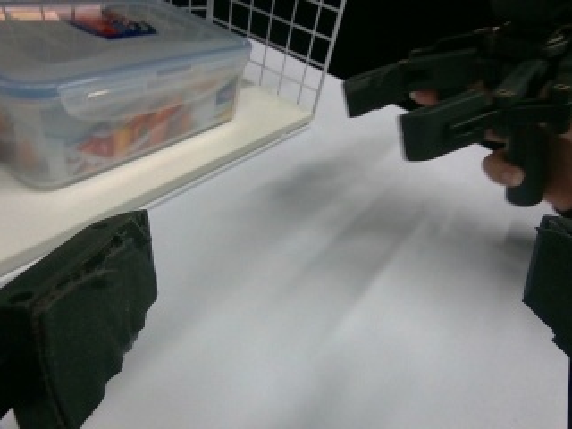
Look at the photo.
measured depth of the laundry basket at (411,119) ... Laundry basket not visible.
the box at (86,81)-to-surface at (252,109) depth gap ... 0.172m.
